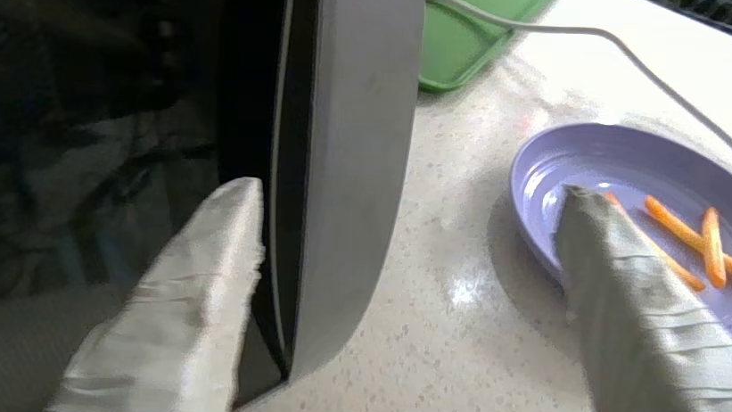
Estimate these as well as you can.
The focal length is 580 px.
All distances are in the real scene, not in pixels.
The segment joining pixel (647,72) and pixel (530,236) has a length of 25 cm.
The segment joining pixel (511,263) and pixel (502,341) has a length of 6 cm.
The segment joining pixel (390,381) and pixel (69,409) has a length of 24 cm.
From the viewpoint of this photo, pixel (647,72) is 52 cm away.
